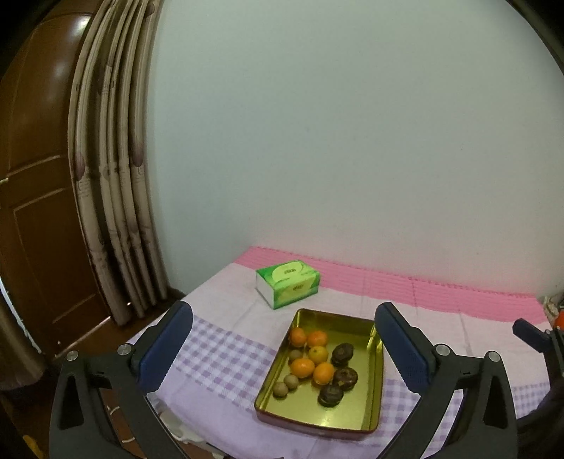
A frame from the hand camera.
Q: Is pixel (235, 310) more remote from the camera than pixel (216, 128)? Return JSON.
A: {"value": false}
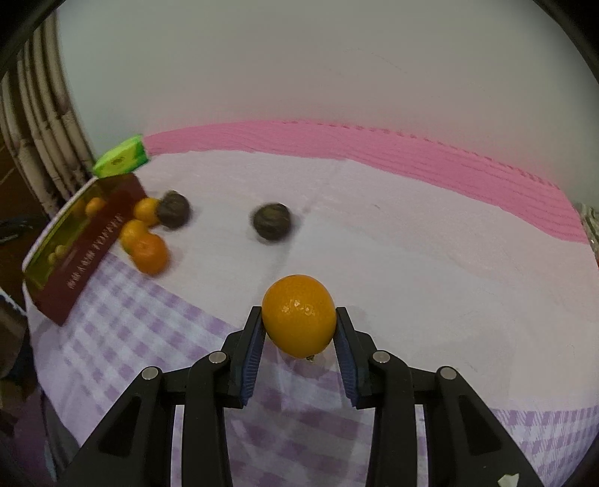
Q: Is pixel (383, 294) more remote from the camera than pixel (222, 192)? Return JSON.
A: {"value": false}
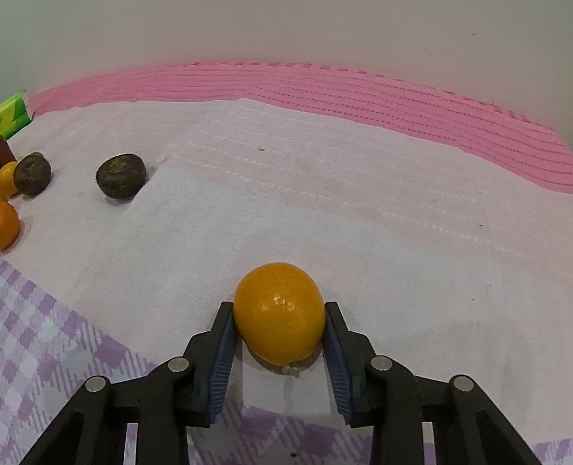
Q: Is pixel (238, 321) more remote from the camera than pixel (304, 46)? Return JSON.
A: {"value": false}
